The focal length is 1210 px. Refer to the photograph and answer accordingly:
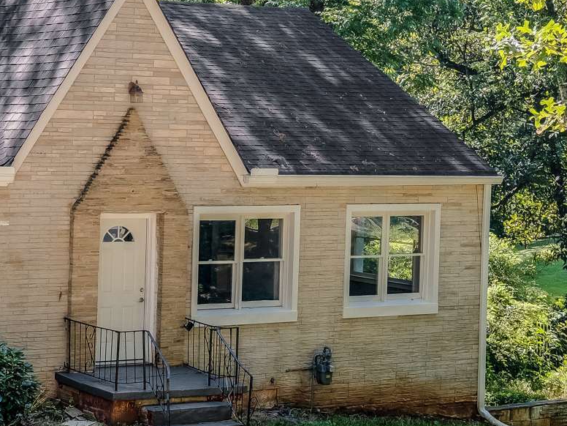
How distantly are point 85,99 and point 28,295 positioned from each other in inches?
111

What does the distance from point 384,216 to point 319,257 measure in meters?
1.47

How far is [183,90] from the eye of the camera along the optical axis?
57.5 ft

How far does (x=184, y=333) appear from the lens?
1766 centimetres

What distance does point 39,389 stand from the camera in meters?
16.2

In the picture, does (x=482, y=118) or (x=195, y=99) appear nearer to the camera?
(x=195, y=99)

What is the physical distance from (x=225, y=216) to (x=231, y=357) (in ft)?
6.91

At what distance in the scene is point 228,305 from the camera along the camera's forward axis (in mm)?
18235

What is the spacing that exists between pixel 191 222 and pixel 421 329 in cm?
491

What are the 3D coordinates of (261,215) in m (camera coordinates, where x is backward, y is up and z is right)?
(-18.58, -0.04, -0.35)

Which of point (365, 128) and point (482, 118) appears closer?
point (365, 128)

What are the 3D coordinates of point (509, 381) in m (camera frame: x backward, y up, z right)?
(-27.71, -3.74, 4.95)

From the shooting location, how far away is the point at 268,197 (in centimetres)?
1865

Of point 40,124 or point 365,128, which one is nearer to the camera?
point 40,124

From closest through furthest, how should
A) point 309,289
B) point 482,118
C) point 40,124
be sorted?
point 40,124
point 309,289
point 482,118

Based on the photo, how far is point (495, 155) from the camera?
103 ft

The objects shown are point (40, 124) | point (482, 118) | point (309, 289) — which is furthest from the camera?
point (482, 118)

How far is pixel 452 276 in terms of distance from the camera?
68.5 ft

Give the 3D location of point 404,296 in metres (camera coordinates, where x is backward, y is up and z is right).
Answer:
(-20.52, -1.38, 1.98)

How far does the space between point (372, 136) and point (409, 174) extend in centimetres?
100

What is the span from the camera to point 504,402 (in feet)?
79.0

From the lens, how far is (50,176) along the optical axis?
53.4ft

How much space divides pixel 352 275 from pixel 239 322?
8.56ft
